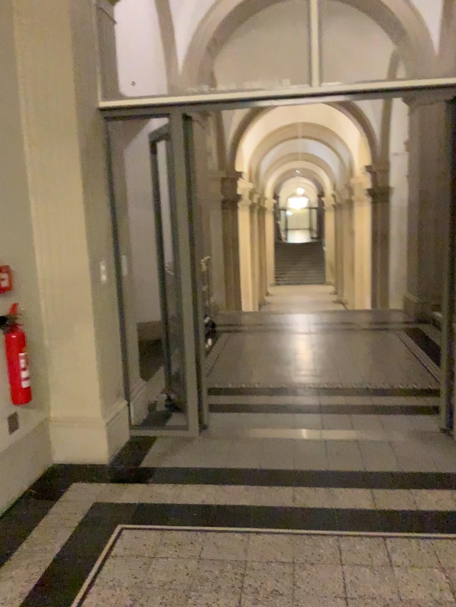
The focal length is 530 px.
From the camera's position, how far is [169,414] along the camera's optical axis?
4.00 meters

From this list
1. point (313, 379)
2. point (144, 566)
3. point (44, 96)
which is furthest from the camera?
point (313, 379)

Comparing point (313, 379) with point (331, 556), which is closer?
point (331, 556)

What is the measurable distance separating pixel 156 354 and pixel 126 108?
222 cm

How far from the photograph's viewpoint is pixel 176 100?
129 inches

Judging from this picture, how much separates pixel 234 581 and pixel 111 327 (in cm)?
183

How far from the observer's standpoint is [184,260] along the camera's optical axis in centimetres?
349

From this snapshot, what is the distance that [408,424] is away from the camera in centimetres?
367

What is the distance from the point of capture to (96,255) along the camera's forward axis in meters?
3.32

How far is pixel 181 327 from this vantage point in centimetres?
360

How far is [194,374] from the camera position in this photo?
3612mm

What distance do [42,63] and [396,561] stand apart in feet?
10.1

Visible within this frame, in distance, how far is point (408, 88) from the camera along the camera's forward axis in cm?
317

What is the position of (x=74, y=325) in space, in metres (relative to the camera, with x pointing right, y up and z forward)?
(-0.92, -0.13, 3.21)

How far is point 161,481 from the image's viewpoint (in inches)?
118

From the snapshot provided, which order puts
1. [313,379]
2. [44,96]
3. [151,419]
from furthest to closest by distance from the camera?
[313,379]
[151,419]
[44,96]

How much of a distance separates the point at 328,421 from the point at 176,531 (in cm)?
163

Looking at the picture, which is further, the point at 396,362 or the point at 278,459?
the point at 396,362

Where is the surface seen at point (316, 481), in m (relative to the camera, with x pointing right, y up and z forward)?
(0.48, -0.97, 2.92)

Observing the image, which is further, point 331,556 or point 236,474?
point 236,474

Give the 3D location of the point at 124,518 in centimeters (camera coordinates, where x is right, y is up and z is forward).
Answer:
(-51, -106, 263)

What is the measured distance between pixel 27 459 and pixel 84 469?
1.14ft

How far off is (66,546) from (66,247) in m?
1.61
